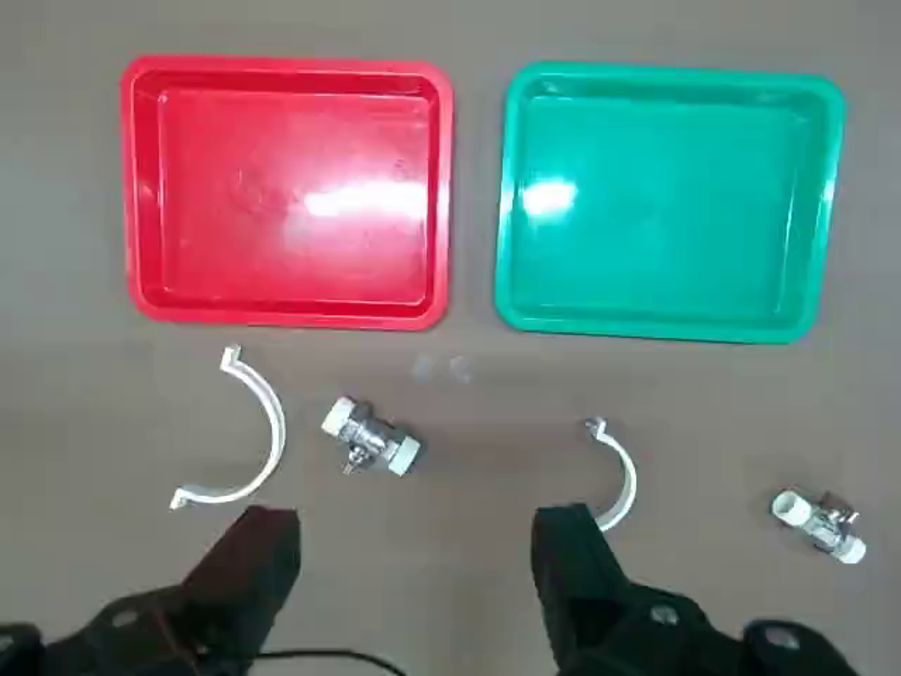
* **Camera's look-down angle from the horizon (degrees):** 83
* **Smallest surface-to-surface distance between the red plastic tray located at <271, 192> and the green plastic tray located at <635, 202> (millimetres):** 51
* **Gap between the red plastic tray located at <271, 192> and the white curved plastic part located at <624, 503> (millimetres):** 201
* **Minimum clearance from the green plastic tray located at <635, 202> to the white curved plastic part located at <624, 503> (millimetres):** 93
